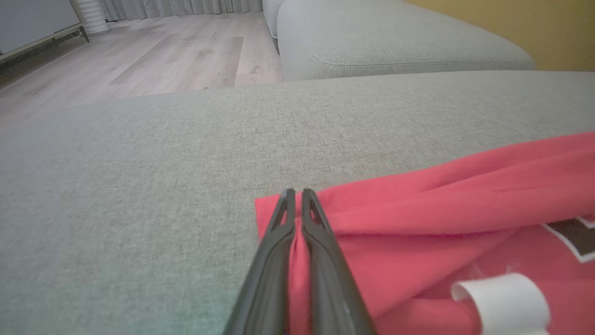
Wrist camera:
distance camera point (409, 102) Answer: 21.6 centimetres
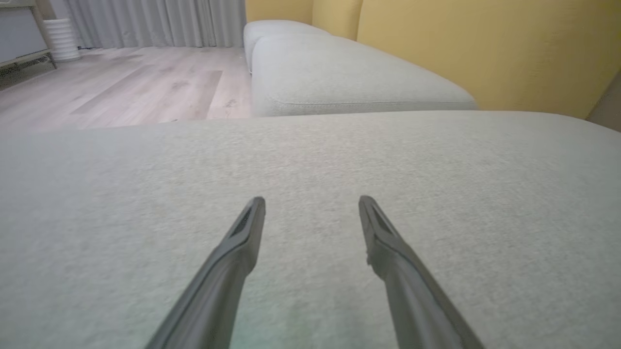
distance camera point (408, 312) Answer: 6.4 centimetres
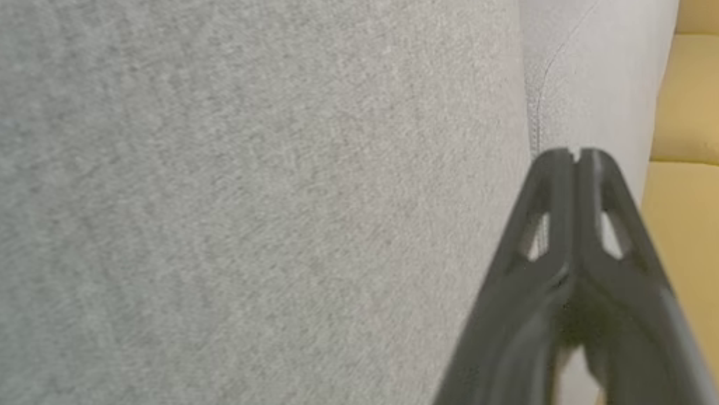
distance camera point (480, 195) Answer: 32.8 centimetres
